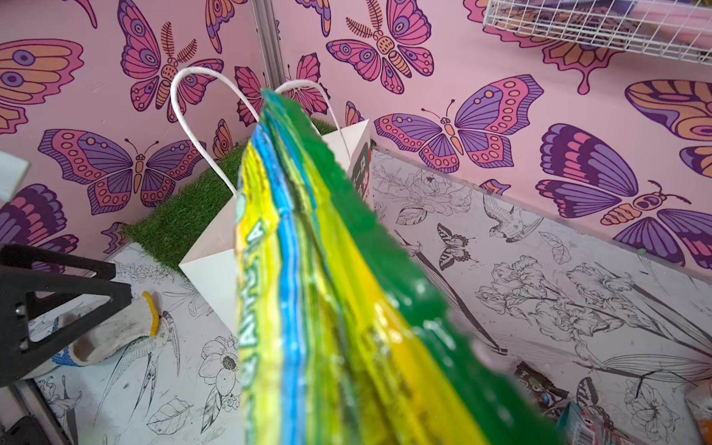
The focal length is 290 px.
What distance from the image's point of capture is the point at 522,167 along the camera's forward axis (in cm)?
59.1

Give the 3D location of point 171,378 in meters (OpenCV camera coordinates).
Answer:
(-0.268, 0.211, 0.407)

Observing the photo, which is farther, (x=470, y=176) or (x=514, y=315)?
(x=470, y=176)

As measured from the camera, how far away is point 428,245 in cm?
54.9

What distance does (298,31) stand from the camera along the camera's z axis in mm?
674

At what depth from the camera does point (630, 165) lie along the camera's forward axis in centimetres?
49.9

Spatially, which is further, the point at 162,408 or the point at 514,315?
the point at 514,315

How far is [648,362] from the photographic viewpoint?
1.415 feet

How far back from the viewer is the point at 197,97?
0.63 m

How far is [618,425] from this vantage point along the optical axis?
1.264ft

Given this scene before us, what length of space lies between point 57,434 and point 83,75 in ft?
1.61

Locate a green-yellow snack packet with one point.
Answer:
(355,308)

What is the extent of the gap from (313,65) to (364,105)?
0.15m

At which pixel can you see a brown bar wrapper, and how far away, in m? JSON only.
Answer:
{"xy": [541, 391], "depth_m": 0.374}

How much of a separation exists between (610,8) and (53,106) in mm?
714

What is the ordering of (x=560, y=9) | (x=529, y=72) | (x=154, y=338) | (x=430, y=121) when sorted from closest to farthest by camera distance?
(x=560, y=9) → (x=154, y=338) → (x=529, y=72) → (x=430, y=121)

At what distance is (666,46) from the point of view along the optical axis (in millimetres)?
276

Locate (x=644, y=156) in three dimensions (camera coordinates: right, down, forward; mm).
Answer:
(438, -93, 482)

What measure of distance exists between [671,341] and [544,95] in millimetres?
380
